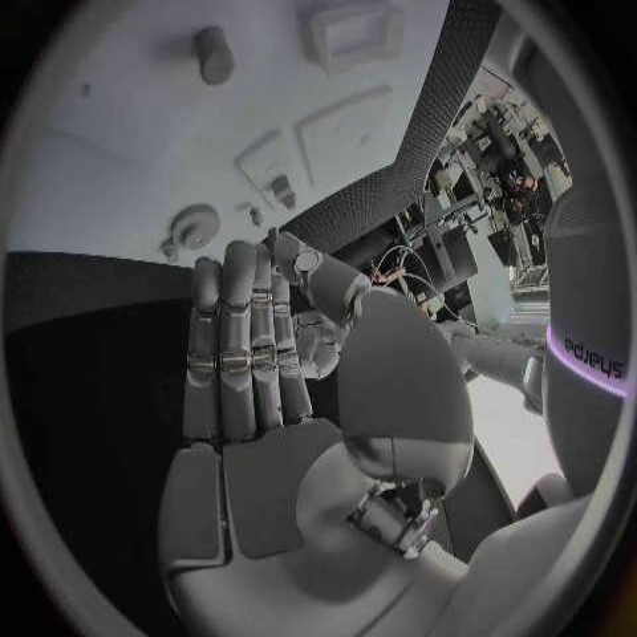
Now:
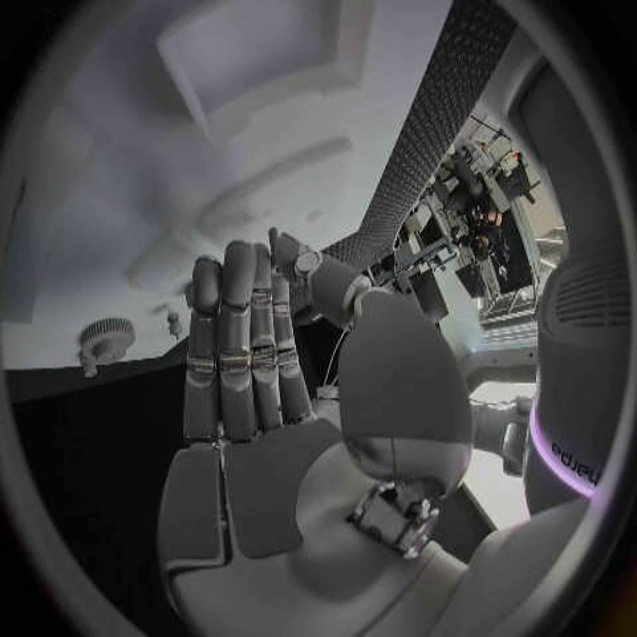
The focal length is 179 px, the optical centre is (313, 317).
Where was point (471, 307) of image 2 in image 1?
[503, 275]
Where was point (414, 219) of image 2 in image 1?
[445, 175]
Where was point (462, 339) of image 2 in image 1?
[491, 307]
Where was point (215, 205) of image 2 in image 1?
[309, 118]
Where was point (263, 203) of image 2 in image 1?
[336, 123]
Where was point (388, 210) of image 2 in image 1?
[418, 148]
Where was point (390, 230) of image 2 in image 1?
[421, 170]
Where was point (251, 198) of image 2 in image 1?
[330, 117]
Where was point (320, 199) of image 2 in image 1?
[370, 128]
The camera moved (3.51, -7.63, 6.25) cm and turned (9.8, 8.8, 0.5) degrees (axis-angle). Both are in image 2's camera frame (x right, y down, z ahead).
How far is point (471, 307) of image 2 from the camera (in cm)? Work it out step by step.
Same point in image 1: (503, 275)
Lens distortion: too large to triangulate
Estimated depth ~ 279.4 cm
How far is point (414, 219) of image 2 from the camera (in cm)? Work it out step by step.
Same point in image 1: (445, 175)
Lens distortion: too large to triangulate
Estimated depth ~ 119.6 cm
